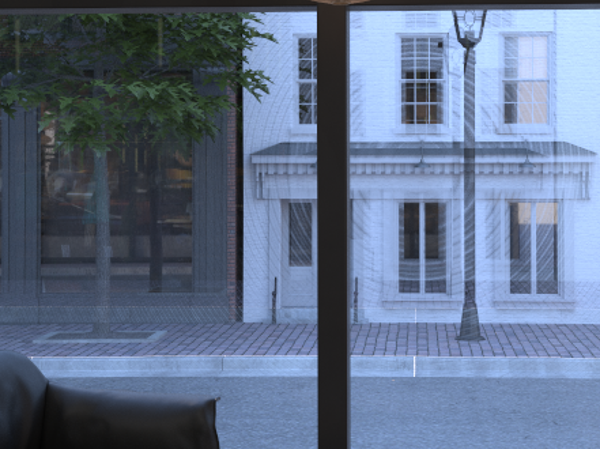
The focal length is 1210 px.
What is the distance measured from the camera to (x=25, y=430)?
4.00 m

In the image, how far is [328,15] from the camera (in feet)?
13.2

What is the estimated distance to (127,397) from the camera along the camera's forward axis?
403 cm

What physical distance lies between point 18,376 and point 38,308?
41cm

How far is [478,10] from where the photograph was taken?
417 centimetres

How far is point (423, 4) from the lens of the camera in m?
4.04

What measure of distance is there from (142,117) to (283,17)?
62cm

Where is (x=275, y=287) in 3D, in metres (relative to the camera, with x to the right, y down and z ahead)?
(-0.08, 0.22, 4.29)

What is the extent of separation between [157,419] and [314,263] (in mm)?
781

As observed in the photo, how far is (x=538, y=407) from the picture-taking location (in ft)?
13.8

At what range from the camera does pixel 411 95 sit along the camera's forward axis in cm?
421

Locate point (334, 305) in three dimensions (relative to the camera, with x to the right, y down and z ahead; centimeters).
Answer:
(12, 27, 407)

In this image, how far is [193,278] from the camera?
170 inches

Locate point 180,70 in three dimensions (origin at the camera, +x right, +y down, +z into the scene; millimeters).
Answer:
(-424, -549, 4288)

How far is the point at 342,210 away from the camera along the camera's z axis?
406 centimetres

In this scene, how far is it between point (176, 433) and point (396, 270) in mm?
950
